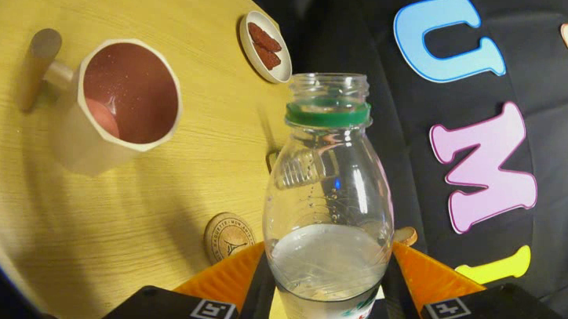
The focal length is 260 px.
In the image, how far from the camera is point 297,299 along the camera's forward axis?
112 millimetres

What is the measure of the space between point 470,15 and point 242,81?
2.228 ft

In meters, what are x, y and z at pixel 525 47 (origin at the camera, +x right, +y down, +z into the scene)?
(0.684, -0.365, 0.422)

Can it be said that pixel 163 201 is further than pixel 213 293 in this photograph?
Yes

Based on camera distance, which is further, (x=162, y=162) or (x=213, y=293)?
(x=162, y=162)

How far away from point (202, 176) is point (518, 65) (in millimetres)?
826

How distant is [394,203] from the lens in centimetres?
62.0

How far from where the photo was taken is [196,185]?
326 mm

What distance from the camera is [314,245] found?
99mm

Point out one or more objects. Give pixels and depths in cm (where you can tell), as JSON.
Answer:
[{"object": "bottle", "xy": [327, 213], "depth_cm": 9.5}, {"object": "round coaster", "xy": [228, 236], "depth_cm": 32.1}, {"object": "small dish", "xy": [265, 46], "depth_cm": 58.1}, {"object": "cup", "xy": [124, 103]}]

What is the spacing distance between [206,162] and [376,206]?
11.96 inches

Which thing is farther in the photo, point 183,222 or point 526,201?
point 526,201

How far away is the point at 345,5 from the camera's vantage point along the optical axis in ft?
2.088

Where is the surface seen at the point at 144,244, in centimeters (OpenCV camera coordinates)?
(-14.4, 9.9, 22.0)

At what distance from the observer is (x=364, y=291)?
0.102m

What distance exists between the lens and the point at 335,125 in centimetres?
8.8

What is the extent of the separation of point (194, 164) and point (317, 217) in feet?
0.912

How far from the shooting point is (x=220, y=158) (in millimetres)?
391
